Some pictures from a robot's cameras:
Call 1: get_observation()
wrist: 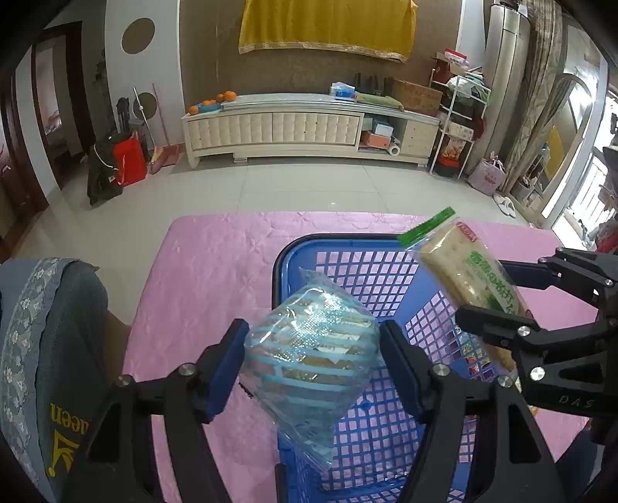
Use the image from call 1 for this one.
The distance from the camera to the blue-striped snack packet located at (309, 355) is 8.7 cm.
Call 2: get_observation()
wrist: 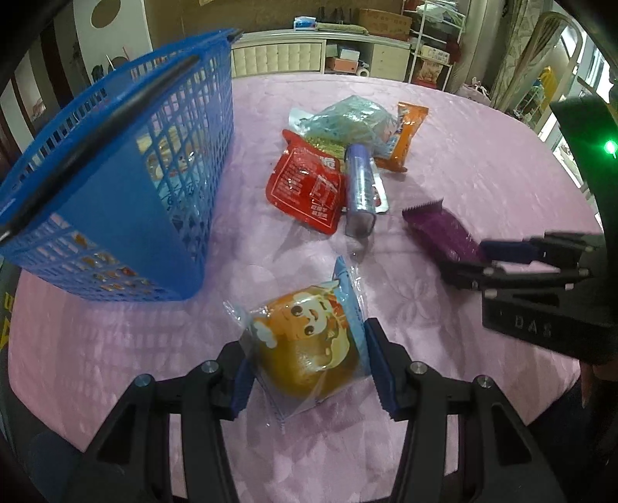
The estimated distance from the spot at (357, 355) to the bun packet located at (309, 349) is 2.3 cm.
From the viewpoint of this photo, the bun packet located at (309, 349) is 9.5 cm away.
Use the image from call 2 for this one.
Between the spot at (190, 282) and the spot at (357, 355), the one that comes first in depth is the spot at (357, 355).
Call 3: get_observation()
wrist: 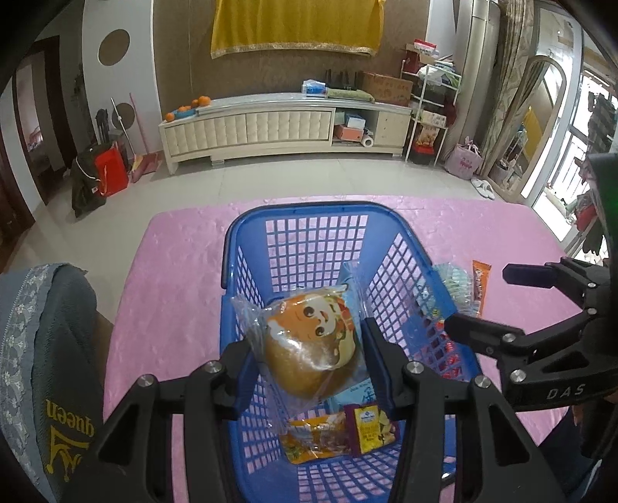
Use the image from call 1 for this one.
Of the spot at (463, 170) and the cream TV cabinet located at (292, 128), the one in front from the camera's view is the cream TV cabinet located at (292, 128).
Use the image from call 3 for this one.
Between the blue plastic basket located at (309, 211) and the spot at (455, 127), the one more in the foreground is the blue plastic basket located at (309, 211).
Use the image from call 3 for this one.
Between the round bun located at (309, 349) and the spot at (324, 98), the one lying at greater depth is the spot at (324, 98).
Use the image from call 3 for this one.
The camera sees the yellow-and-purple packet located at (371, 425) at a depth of 18.2 cm.
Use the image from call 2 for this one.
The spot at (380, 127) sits 20.7 cm from the camera.
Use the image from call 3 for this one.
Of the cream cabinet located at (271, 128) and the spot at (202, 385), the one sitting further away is the cream cabinet located at (271, 128).
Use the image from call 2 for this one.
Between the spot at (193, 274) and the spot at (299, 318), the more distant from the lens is the spot at (193, 274).
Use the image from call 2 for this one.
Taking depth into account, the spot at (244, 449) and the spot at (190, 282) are 11.5 cm apart.
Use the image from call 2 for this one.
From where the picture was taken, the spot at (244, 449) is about 10.7 cm away.
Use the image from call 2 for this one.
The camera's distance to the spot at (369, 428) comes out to 11.7 cm.
